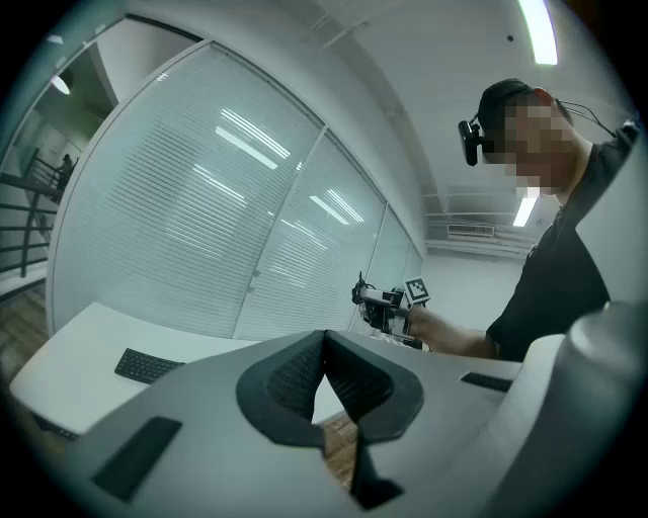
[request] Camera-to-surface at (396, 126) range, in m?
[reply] 1.94
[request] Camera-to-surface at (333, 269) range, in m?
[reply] 1.41
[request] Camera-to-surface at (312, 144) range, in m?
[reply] 1.09
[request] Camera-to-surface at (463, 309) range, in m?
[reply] 2.75
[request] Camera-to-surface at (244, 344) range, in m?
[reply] 0.85
